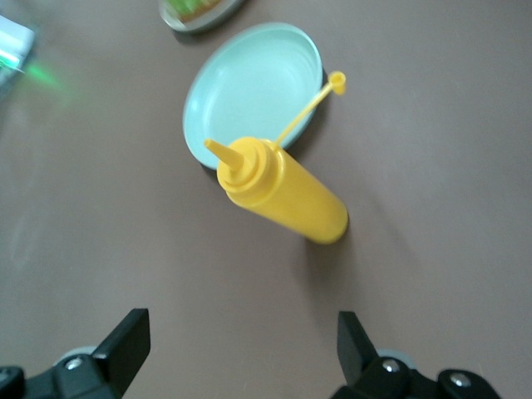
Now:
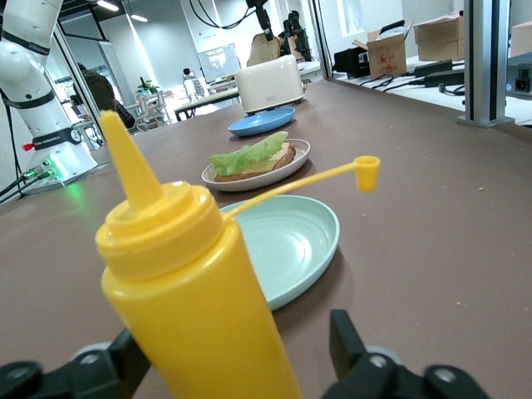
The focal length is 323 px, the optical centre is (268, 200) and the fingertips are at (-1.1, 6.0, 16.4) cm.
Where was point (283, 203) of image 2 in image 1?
[260, 37]
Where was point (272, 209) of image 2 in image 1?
[254, 44]
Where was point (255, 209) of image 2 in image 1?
[240, 47]
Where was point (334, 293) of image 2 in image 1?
[330, 109]
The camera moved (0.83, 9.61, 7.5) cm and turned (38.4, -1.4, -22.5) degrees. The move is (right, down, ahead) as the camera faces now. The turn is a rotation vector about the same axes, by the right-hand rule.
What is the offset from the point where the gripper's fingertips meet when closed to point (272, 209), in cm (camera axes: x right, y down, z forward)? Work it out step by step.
Same point in image 1: (254, 44)
Lens distortion: small
With the camera's turn undone = (254, 44) rotated by (-38.4, 1.4, 22.5) degrees = (277, 275)
Parallax in y = 275 − 209 = 66 px
Pixels from centre = 275 − 200 = 75 px
Depth = (focal length × move down − pixels from centre × move ahead) / parallax = (323 × 9.61 − 75 × 7.5) / 66 = (3104.03 − 562.5) / 66 = 2541.53 / 66 = 38.5 cm
Right of the camera = (x − centre x) × depth / focal length = (272 − 268) × 38.5 / 323 = 0.5 cm
Down from the camera = (y − centre y) × depth / focal length = (209 − 200) × 38.5 / 323 = 1.1 cm
Offset = (right, down, depth) − fingertips = (0.5, 1.1, 38.5) − (-1.1, 6.0, 16.4) = (1.6, -4.9, 22.1) cm
Would closing now pinch that exact spot? no
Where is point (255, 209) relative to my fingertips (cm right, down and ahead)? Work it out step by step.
Same point in image 1: (240, 47)
Lens distortion: small
With the camera's turn undone = (240, 47) rotated by (-38.4, 1.4, 22.5) degrees = (264, 272)
Parallax in y = 272 − 209 = 63 px
Pixels from centre = 272 − 200 = 72 px
Depth = (focal length × move down − pixels from centre × move ahead) / parallax = (323 × 9.61 − 72 × 7.5) / 63 = (3104.03 − 540) / 63 = 2564.03 / 63 = 40.7 cm
Right of the camera = (x − centre x) × depth / focal length = (255 − 268) × 40.7 / 323 = -1.6 cm
Down from the camera = (y − centre y) × depth / focal length = (209 − 200) × 40.7 / 323 = 1.1 cm
Offset = (right, down, depth) − fingertips = (-1.6, 1.1, 40.7) − (-1.1, 6.0, 16.4) = (-0.5, -4.9, 24.3) cm
Would closing now pinch that exact spot? no
